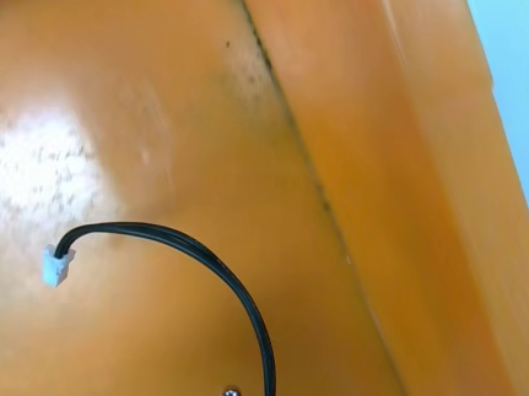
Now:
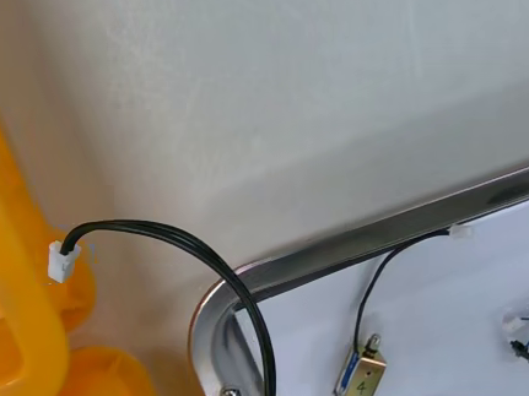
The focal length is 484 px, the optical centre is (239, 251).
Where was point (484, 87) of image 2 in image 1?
out of view
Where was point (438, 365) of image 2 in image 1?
out of view
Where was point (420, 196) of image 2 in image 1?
out of view
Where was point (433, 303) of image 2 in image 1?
out of view
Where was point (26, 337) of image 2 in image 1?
out of view
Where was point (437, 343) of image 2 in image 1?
out of view
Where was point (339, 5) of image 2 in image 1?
out of view
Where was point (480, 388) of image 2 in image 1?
out of view
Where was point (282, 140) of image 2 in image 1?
out of view
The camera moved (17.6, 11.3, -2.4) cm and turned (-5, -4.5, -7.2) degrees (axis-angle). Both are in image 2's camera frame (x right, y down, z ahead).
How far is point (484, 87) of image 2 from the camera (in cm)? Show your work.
In image 1: out of view, so can't triangulate
Depth ≈ 20.7 cm
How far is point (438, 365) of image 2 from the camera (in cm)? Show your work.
In image 1: out of view, so can't triangulate
Depth ≈ 23.7 cm
